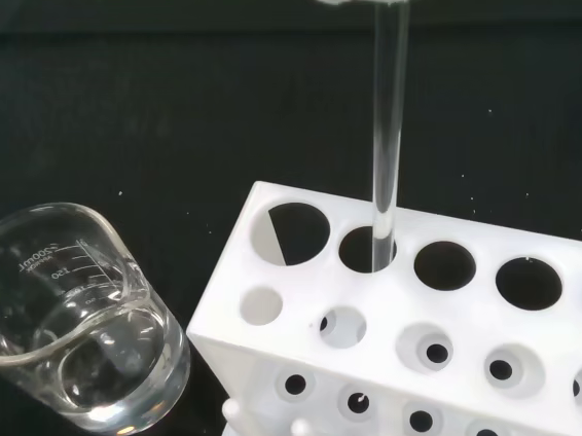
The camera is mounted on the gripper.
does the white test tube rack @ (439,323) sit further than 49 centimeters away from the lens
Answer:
No
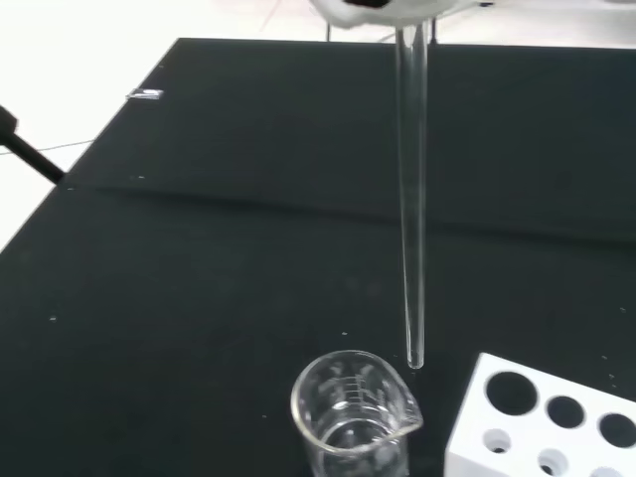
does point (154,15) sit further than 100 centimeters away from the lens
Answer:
Yes
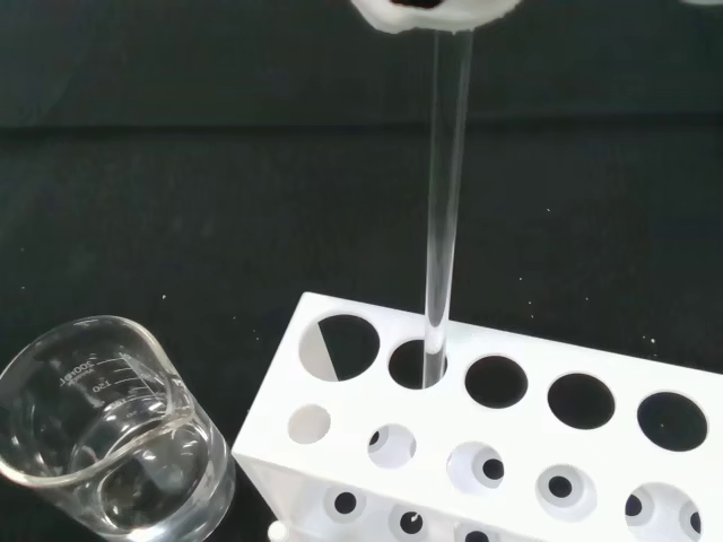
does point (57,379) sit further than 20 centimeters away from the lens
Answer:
Yes
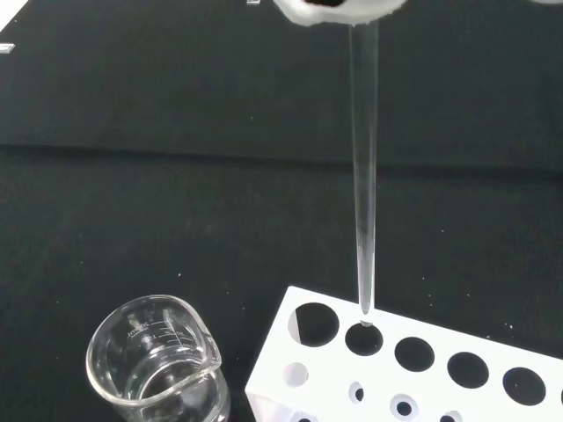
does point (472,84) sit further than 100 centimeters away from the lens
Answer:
No
